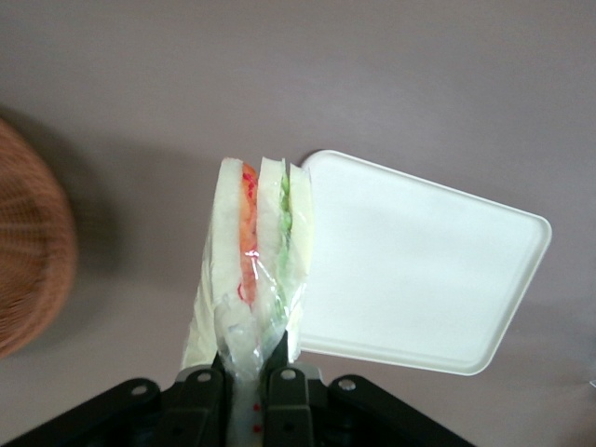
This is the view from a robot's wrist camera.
true distance the sandwich located at 256,251 to the surface at 253,100 ... 304 millimetres
line length the surface at 326,402 to the tray located at 410,265 ... 408 millimetres
the surface at 435,13/the surface at 566,253 farther from lens ... The surface at 566,253
the surface at 521,323 depth ... 556 millimetres
